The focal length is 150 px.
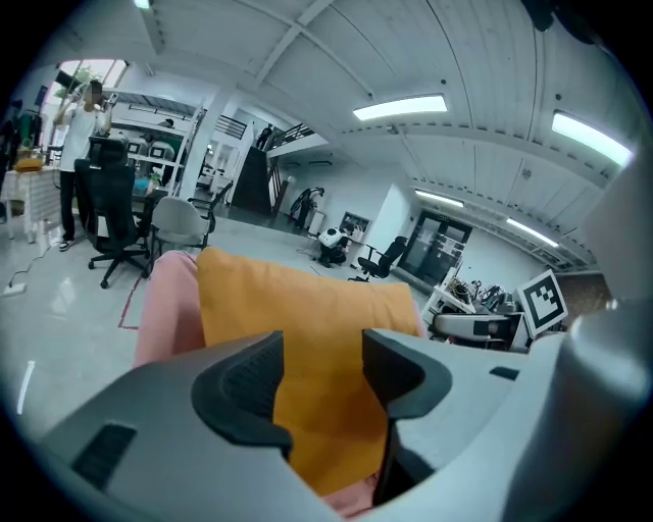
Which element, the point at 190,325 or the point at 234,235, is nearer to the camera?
the point at 190,325

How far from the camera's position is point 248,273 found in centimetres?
16.9

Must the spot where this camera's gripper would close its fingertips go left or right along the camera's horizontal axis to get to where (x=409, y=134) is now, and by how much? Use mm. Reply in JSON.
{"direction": "right", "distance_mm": 1284}

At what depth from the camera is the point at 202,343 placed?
0.165m

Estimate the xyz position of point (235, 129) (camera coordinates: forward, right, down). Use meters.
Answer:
(5.160, -4.034, -5.853)

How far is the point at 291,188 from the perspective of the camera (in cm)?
597.9

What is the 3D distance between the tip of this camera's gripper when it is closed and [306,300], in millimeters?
82

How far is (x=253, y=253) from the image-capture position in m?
2.431

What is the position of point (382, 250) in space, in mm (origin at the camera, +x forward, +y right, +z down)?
(4150, 1622, -236)

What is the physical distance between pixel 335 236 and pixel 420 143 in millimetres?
2338

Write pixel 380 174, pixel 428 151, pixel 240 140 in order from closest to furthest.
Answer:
1. pixel 428 151
2. pixel 380 174
3. pixel 240 140

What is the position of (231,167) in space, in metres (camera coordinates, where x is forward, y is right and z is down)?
(4.669, -3.425, -3.359)

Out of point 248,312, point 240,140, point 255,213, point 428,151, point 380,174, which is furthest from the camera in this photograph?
point 240,140

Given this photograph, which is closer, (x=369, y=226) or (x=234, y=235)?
(x=234, y=235)

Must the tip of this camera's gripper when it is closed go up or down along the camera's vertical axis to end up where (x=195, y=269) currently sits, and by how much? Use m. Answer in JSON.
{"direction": "up", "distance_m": 0.036}

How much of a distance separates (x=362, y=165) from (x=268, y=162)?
4.525m

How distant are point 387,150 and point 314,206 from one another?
2.599m

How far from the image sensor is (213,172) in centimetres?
508.7

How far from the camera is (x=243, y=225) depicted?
2818 millimetres

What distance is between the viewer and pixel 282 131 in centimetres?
630.6

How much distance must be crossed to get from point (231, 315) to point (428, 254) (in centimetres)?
565.4

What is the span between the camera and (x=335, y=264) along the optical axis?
352.7 centimetres

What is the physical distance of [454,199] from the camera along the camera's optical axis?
273.0 centimetres

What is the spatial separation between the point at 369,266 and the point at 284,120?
8232mm

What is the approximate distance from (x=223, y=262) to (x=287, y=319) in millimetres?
102

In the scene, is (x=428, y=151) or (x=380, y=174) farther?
(x=380, y=174)

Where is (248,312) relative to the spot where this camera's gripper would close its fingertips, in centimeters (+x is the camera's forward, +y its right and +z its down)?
(3.7, -8.7, 0.3)
